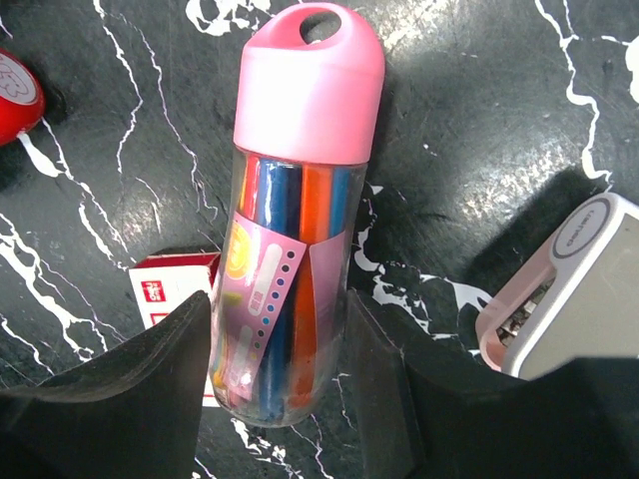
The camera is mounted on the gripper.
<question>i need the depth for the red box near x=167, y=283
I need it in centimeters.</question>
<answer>17.2</answer>
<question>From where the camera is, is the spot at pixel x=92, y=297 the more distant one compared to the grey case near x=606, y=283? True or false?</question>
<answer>True</answer>
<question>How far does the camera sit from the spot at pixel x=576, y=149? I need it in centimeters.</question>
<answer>14.2</answer>
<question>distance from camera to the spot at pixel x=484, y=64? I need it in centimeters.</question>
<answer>13.9</answer>
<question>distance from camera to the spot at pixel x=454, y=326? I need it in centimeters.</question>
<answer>17.1</answer>
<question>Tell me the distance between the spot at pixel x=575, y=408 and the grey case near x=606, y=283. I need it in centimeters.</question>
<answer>9.5</answer>
